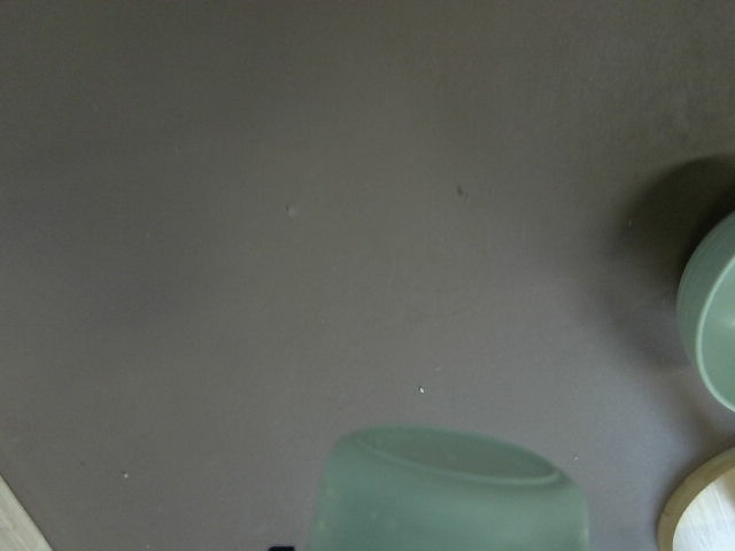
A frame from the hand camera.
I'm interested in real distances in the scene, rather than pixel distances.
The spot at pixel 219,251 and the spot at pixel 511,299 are 17.3 cm apart.
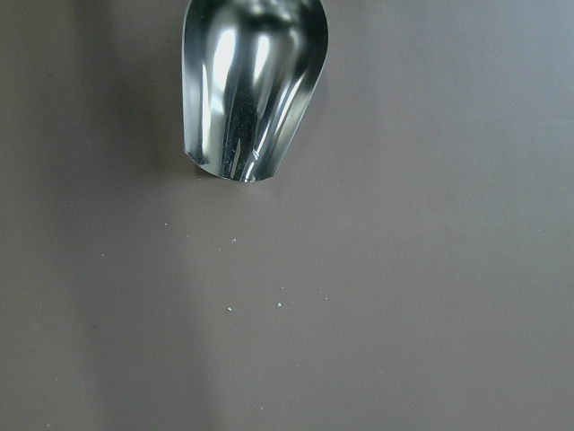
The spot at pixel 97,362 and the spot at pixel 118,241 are 9.9 cm apart.
